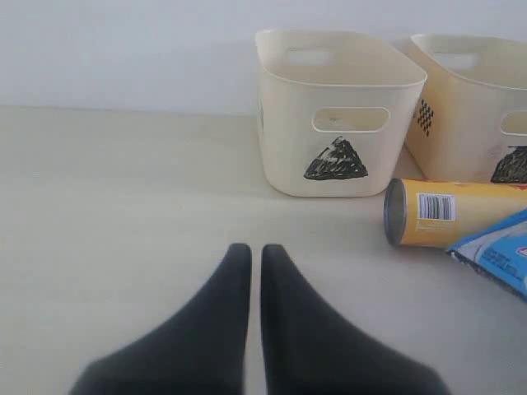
the circle bin @ 339,92 z distance from camera ... 40.3 cm.
the circle bin @ 339,92 width across ... 16.8 cm.
